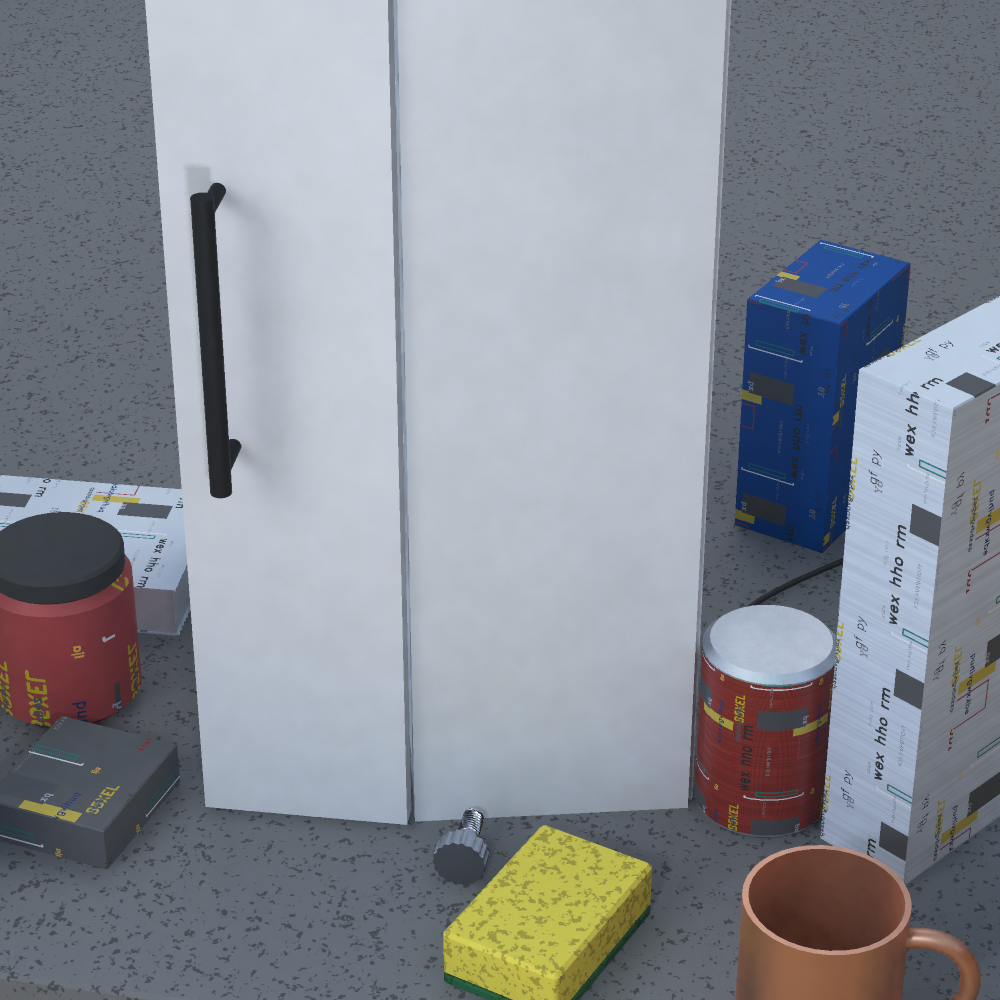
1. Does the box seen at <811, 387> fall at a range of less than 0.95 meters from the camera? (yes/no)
No
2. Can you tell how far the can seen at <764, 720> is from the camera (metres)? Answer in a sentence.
From the viewpoint of this photo, the can seen at <764, 720> is 1.37 meters away.
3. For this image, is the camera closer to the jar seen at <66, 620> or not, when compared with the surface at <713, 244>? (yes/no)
No
